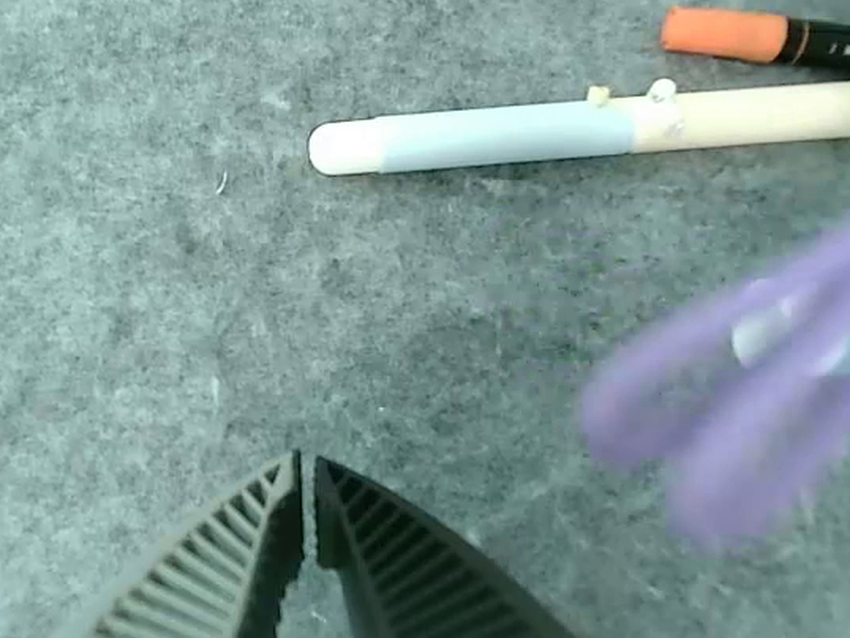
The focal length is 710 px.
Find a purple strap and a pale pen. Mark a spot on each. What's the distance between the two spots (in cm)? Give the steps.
Purple strap: pixel (755, 389), depth ≈ 15.3 cm
Pale pen: pixel (566, 128), depth ≈ 15.8 cm
Gap in the image plane ≈ 7.0 cm
Depth gap = 15.8 - 15.3 = 0.5 cm
Total distance = √(gap in the image plane² + depth gap²) = √(7.0² + 0.5²) = 7.0 cm
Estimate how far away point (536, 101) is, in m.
0.168
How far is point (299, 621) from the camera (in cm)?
14.2
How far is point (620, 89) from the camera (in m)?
0.169
